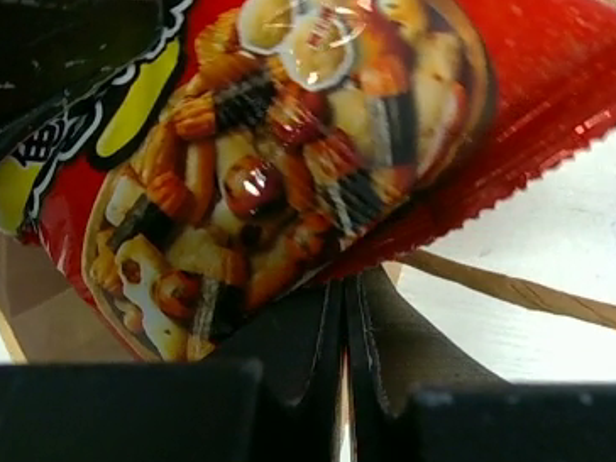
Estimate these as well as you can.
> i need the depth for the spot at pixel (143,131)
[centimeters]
around 10 centimeters
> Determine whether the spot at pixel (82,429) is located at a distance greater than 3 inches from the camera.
no
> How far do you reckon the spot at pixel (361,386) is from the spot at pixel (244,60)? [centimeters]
around 5 centimeters
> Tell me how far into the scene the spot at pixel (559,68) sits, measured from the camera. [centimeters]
around 9 centimeters
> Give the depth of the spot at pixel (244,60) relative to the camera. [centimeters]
around 10 centimeters
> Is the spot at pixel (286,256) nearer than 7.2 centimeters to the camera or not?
no
